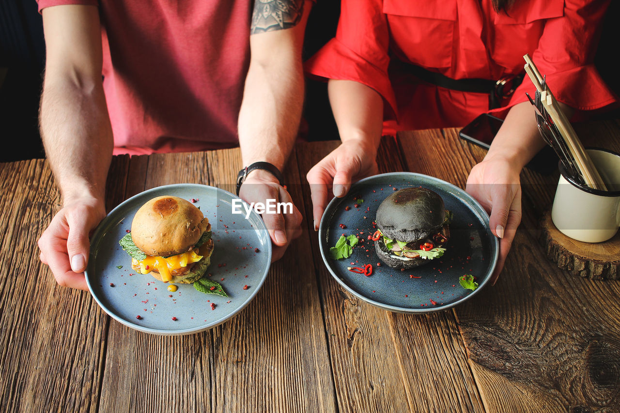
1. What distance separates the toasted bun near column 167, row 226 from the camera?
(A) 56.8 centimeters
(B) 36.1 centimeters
A
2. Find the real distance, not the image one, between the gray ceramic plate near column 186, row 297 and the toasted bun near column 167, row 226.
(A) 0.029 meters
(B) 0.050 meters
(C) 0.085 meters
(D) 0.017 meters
C
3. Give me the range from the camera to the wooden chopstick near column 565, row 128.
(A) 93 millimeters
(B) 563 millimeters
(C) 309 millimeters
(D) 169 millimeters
B
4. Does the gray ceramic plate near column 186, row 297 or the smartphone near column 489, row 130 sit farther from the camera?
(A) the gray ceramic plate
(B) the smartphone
B
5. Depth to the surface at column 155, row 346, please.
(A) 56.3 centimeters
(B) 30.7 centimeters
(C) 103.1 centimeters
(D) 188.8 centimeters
A
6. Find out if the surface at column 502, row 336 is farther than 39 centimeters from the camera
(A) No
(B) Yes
B
